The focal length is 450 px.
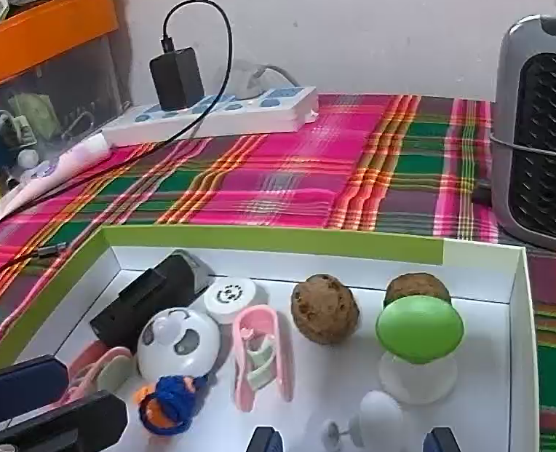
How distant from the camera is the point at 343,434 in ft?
0.52

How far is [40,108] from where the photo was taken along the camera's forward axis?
54.3cm

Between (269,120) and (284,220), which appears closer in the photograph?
(284,220)

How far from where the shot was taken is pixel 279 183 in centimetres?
34.0

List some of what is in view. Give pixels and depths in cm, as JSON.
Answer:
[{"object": "pin", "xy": [380, 418], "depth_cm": 14.3}, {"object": "orange bin", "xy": [38, 32], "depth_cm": 48.2}, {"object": "green-capped stand", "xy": [420, 334], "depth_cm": 15.4}]

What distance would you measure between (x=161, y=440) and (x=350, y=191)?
0.21m

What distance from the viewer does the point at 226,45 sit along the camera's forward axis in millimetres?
605

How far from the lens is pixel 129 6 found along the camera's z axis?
0.62 meters

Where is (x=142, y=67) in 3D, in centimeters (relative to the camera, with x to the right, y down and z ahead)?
(-22.2, -26.3, 67.3)

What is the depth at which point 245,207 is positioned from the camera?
0.32m

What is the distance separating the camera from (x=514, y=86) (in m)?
0.19

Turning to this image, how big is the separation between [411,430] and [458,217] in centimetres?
15.1

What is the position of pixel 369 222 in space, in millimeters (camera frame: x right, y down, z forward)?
(56, -3, 275)

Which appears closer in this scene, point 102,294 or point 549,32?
point 549,32

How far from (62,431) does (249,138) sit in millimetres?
355

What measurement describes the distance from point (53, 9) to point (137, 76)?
0.22 m

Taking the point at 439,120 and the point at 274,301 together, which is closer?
the point at 274,301

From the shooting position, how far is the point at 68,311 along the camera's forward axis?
24.1cm
